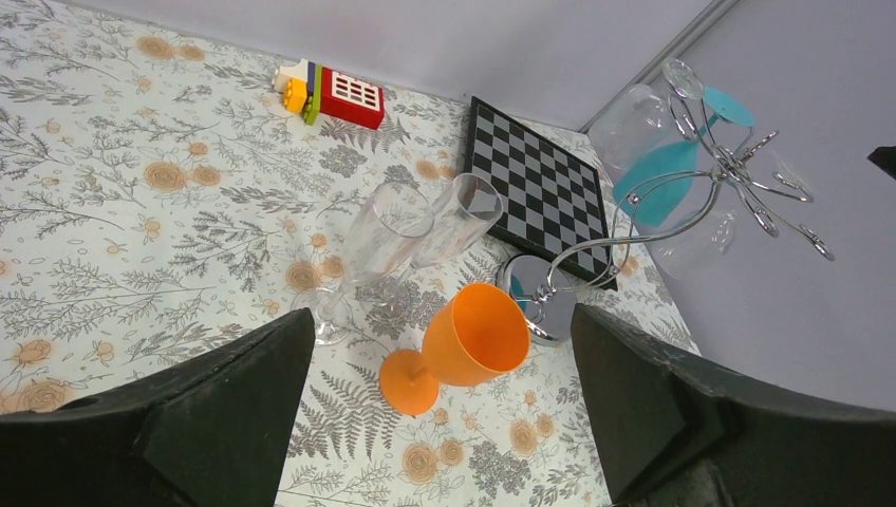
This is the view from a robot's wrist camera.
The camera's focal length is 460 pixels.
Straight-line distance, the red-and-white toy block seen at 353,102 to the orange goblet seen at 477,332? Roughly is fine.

399 mm

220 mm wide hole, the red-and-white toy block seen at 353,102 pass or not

Yes

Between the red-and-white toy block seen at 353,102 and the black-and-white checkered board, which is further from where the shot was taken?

The black-and-white checkered board

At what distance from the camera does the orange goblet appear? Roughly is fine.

448 mm

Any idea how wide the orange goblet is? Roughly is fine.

66 mm

